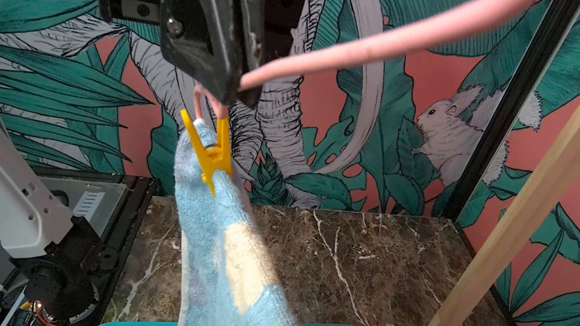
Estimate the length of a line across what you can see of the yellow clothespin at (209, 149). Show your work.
Physical size ≈ 2.1 cm
Opposite edges: (196, 154), (230, 142)
Size in the image = √((230 - 196)² + (154 - 142)²) = 36 px
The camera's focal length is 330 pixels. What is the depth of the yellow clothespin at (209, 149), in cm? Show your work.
Depth = focal length × physical size / size in the image = 330 × 2.1 / 36 = 19.2 cm
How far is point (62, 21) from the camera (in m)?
0.543
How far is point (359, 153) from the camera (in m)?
0.732
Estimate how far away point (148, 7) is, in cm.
16.7
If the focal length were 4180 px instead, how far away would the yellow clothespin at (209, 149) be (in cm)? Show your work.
Depth = focal length × physical size / size in the image = 4180 × 2.1 / 36 = 243.8 cm
